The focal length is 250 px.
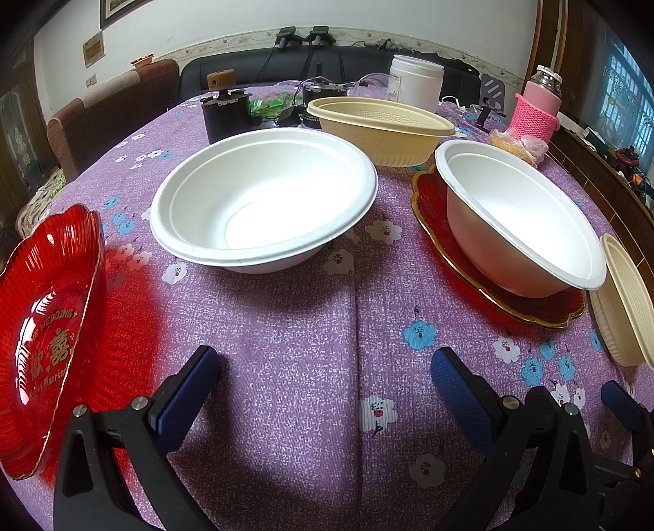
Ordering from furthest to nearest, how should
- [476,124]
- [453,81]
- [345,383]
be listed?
[453,81]
[476,124]
[345,383]

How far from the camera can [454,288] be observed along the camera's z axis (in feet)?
0.458

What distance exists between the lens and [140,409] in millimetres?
59

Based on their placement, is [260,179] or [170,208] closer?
[170,208]

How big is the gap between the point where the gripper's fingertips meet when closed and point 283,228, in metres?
0.075

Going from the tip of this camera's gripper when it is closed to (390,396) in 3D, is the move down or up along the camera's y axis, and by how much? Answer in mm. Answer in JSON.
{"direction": "down", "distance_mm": 20}

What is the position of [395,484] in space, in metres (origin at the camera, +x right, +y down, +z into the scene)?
(0.030, 0.090, 0.077)

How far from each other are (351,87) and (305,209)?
220 millimetres

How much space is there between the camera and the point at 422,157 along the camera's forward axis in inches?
7.66

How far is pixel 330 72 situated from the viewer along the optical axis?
0.958 metres

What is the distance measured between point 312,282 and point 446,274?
84 mm

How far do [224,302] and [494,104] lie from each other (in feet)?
1.736

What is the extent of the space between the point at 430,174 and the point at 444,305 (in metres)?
0.103

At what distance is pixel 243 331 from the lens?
0.118 meters

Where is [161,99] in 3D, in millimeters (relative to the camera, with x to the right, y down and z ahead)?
(-999, -1071, 998)

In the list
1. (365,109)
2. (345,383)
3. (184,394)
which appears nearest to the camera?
(184,394)

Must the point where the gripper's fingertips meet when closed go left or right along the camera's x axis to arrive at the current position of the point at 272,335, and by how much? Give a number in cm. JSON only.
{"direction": "left", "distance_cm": 2.5}

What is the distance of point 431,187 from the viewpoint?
167mm

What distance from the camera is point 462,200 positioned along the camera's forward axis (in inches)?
4.17

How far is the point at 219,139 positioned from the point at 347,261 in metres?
0.228

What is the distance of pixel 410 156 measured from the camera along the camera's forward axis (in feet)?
0.621

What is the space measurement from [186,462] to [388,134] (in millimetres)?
240

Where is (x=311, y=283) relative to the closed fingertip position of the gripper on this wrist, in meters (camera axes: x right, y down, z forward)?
(-0.007, -0.030, 0.005)

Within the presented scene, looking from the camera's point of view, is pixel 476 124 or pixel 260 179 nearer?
pixel 260 179

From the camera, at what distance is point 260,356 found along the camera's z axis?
11.1 cm

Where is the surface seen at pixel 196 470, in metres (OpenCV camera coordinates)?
(-0.057, 0.086, 0.074)
